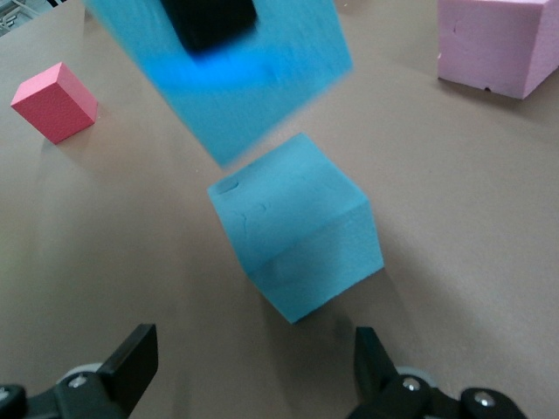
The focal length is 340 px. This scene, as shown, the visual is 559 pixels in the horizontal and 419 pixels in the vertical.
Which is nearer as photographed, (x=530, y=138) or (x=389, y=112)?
(x=530, y=138)

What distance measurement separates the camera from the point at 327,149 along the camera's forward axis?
0.833 ft

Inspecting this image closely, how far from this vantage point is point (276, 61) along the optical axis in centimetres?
11.6

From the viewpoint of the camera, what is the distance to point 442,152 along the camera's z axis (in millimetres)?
218

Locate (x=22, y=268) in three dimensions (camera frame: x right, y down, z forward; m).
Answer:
(-0.224, 0.050, 0.289)

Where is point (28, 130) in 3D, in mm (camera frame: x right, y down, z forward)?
(-360, -114, 476)

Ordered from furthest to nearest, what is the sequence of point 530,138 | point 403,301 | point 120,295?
1. point 120,295
2. point 530,138
3. point 403,301

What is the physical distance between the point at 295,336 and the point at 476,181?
13.7 cm

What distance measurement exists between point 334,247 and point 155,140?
0.262m

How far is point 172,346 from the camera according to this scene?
197 mm

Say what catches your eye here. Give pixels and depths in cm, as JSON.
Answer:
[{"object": "held block", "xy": [219, 79], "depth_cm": 11.4}, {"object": "resting block", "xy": [298, 227], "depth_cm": 14.0}]

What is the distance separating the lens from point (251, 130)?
0.127m

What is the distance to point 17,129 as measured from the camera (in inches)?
19.30

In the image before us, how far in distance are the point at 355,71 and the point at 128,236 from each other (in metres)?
0.241

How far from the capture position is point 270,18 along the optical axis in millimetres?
108

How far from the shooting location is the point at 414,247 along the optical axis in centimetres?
18.5

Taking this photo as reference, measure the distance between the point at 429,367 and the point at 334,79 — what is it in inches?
5.10

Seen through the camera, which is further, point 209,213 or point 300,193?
point 209,213
